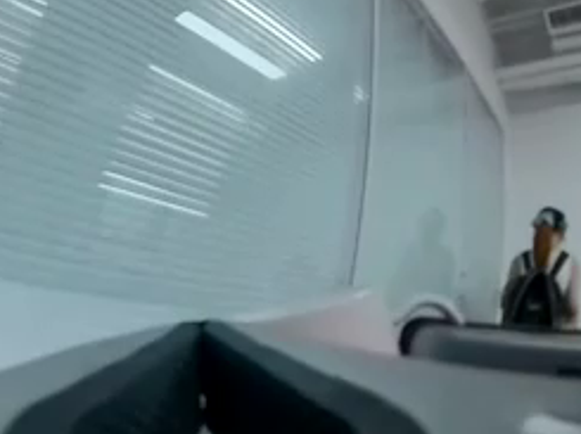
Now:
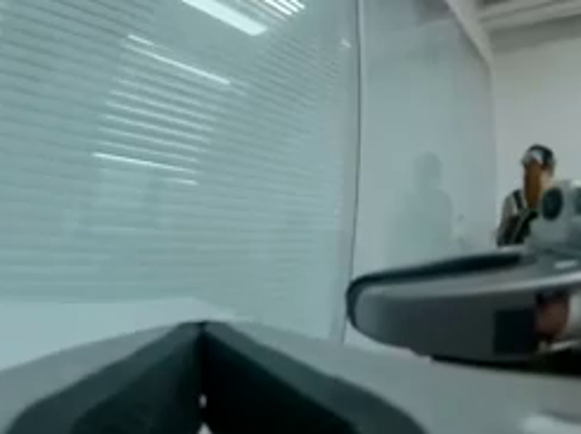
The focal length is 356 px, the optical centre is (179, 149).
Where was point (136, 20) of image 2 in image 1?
[159, 52]
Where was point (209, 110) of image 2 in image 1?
[221, 144]
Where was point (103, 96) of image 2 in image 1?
[121, 118]
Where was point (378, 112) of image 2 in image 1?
[387, 164]
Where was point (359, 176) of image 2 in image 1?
[364, 225]
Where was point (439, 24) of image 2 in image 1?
[455, 83]
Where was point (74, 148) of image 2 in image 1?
[88, 163]
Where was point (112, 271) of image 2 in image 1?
[109, 289]
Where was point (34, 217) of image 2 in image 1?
[40, 224]
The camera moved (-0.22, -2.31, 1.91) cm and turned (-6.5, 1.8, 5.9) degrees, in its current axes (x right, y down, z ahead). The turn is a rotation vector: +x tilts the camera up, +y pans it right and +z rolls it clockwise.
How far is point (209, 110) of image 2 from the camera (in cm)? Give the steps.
Same point in image 1: (221, 144)
Lens distortion: small
With the camera's turn undone = (221, 144) rotated by (6.5, -1.8, -5.9) degrees = (207, 100)
Shift in y = 100 - 110 = -10 px
Pixels from centre = 100 - 149 = -49 px
Depth = (focal length * move down - pixels from centre * move ahead) / shift = (356 * (-2.31) - (-49) * 1.91) / (-10) = (-822.36 - (-93.59)) / (-10) = -728.77 / (-10) = 72.9 cm
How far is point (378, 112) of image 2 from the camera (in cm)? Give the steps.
Same point in image 1: (387, 164)
Lens distortion: too large to triangulate
Depth by eye ~ 112.0 cm
